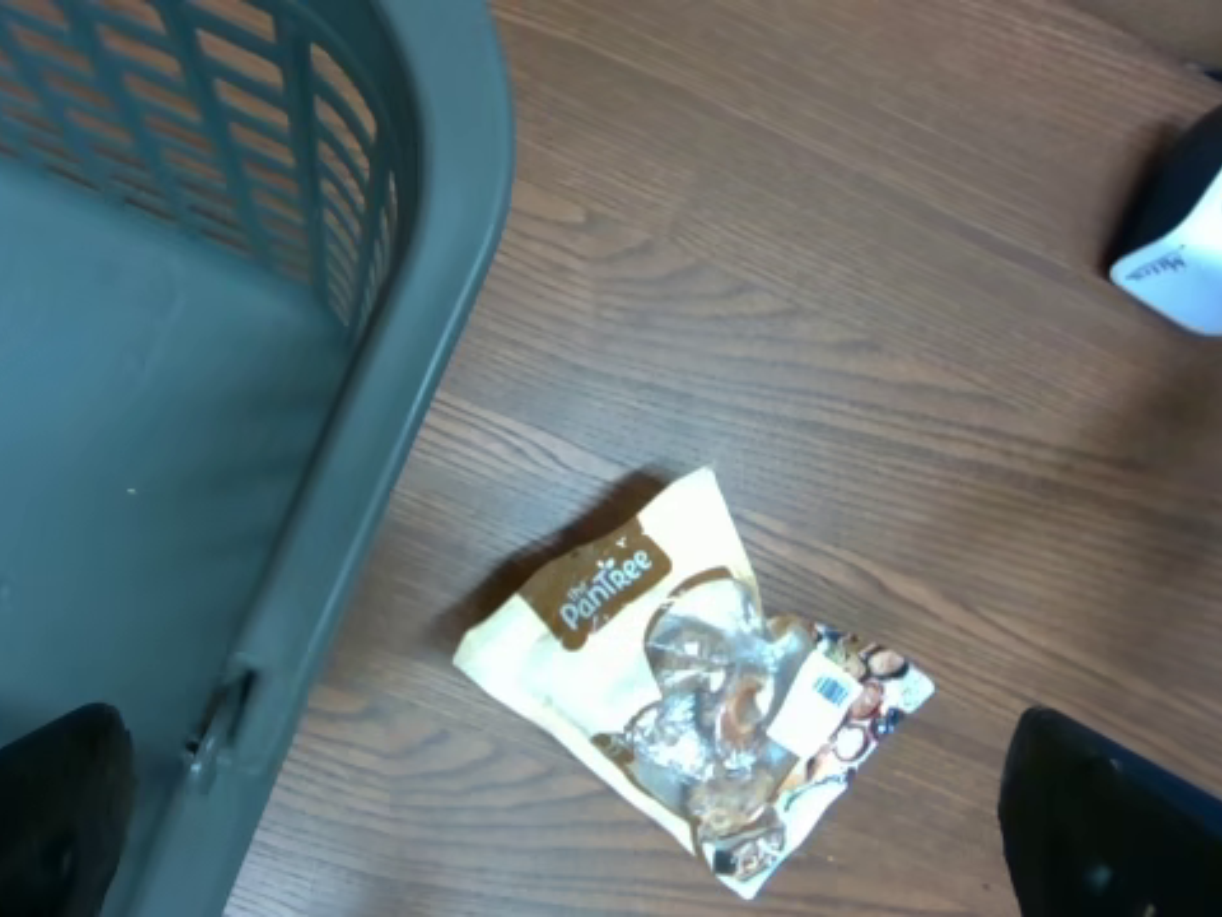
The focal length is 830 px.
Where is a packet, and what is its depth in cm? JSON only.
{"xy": [719, 704], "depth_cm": 41.5}
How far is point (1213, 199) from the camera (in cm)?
44.5
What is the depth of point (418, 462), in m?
0.429
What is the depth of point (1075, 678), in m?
0.484
